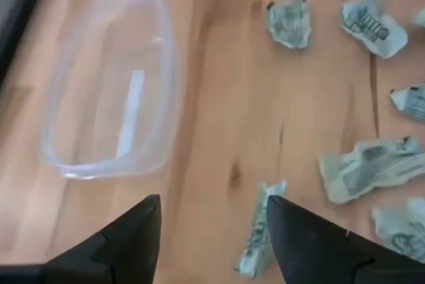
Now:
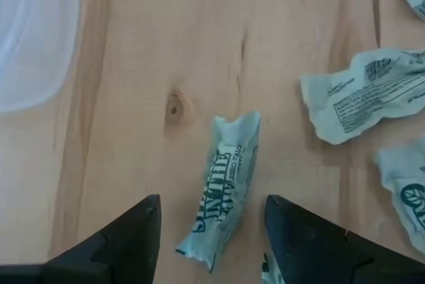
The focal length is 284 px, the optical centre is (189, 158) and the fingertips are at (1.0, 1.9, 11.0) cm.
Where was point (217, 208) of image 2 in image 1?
[259, 240]
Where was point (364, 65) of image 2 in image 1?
[363, 150]
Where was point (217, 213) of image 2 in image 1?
[259, 243]
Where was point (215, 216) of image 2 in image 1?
[258, 245]
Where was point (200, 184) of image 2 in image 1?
[249, 226]
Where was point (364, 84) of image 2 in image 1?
[364, 163]
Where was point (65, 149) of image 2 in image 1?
[166, 201]
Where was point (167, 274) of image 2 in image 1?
out of view
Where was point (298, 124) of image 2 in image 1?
[318, 189]
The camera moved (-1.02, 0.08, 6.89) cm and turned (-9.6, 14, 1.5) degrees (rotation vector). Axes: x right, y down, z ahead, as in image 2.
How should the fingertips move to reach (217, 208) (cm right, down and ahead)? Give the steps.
In image 1: (259, 240)
Lens distortion: small
Corrected for the turn = (259, 240) rotated by (9.6, -14, -1.5) degrees = (188, 188)
Disparity in x = 188 - 217 = -29 px
Pixels from centre = 188 - 189 = -1 px
Depth = (focal length * move right - pixels from centre * move ahead) / disparity = (284 * (-1.02) - (-1) * 6.89) / (-29) = (-289.68 - (-6.89)) / (-29) = -282.79 / (-29) = 9.8 cm
Right of the camera = (x - centre x) * depth / focal length = (217 - 189) * 9.8 / 284 = 1.0 cm
Down from the camera = (y - centre y) * depth / focal length = (208 - 158) * 9.8 / 284 = 1.7 cm
Offset = (right, down, depth) - fingertips = (1.0, 1.7, 9.8) - (1.0, 1.9, 11.0) = (0.0, -0.2, -1.2) cm
Is that point where the fingertips would close? yes
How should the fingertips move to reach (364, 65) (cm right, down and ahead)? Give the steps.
In image 1: (363, 150)
Lens distortion: small
Corrected for the turn = (363, 150) rotated by (9.6, -14, -1.5) degrees = (280, 102)
Disparity in x = 280 - 364 = -84 px
Pixels from centre = 280 - 189 = 91 px
Depth = (focal length * move right - pixels from centre * move ahead) / disparity = (284 * (-1.02) - 91 * 6.89) / (-84) = (-289.68 - 626.99) / (-84) = -916.67 / (-84) = 10.9 cm
Right of the camera = (x - centre x) * depth / focal length = (364 - 189) * 10.9 / 284 = 6.7 cm
Down from the camera = (y - centre y) * depth / focal length = (65 - 158) * 10.9 / 284 = -3.6 cm
Offset = (right, down, depth) - fingertips = (6.7, -3.6, 10.9) - (1.0, 1.9, 11.0) = (5.7, -5.5, -0.1) cm
Is that point where the fingertips would close? no
